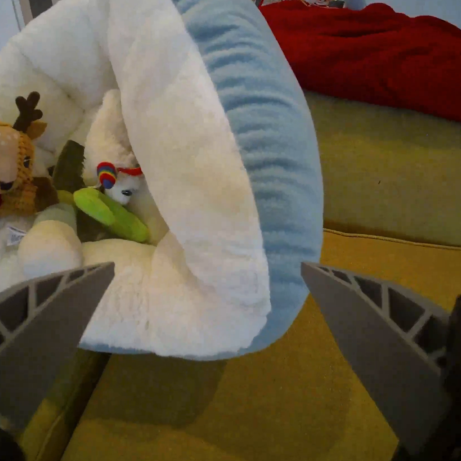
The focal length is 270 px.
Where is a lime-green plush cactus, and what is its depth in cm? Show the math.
Position in the image: (112, 213)
Endpoints: (76, 190), (147, 241)
Apparent size = √((147 − 76)² + (241 − 190)²) = 87 px
Physical size ≈ 10.8 cm
Distance = focal length × physical size / apparent size = 270 × 10.8 / 87 = 33.5 cm
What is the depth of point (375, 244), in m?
0.404
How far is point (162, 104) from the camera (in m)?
0.186
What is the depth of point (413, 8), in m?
1.318
